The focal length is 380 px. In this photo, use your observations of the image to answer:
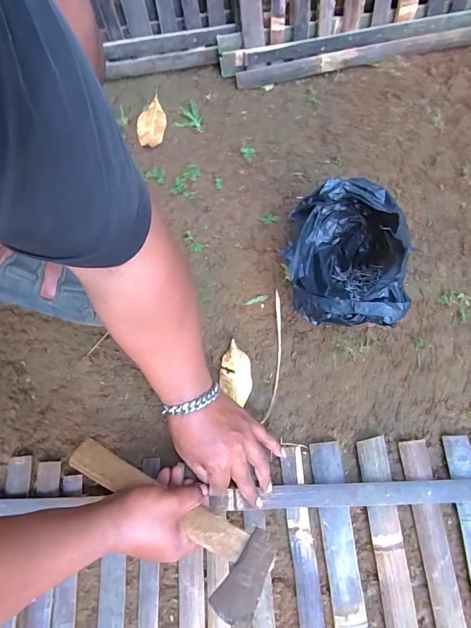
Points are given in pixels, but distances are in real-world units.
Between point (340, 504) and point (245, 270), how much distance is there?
34.5cm

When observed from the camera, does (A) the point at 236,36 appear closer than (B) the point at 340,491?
No

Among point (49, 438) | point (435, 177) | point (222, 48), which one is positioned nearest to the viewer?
point (49, 438)

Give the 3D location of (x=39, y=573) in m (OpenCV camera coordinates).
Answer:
(-0.157, 0.207, 0.300)

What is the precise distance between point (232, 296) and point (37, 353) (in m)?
0.293

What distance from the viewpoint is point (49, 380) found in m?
0.539

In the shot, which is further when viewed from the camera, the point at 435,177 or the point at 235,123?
the point at 235,123

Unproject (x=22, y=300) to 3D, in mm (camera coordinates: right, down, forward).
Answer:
(-299, -19, 540)

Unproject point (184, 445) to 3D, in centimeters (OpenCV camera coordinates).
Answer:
(-5.6, 14.6, 41.6)

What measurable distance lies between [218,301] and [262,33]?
46.6 centimetres

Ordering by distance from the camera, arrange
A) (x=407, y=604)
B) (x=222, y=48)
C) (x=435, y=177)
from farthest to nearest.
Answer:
(x=222, y=48), (x=435, y=177), (x=407, y=604)

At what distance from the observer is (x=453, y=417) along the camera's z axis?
49.7 centimetres

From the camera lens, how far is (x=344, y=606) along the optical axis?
1.387ft

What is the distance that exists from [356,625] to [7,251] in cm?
62.2

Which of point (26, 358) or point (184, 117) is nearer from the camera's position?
point (26, 358)

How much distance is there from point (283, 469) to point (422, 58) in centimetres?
73.3

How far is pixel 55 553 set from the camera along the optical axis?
0.315 metres

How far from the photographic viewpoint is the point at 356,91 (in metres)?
0.689

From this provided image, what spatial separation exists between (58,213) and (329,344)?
0.418 m

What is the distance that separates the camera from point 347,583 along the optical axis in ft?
1.414

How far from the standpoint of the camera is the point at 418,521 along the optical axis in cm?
44.9

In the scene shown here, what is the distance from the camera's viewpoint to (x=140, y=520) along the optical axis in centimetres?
38.2

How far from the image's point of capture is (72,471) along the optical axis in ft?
1.641
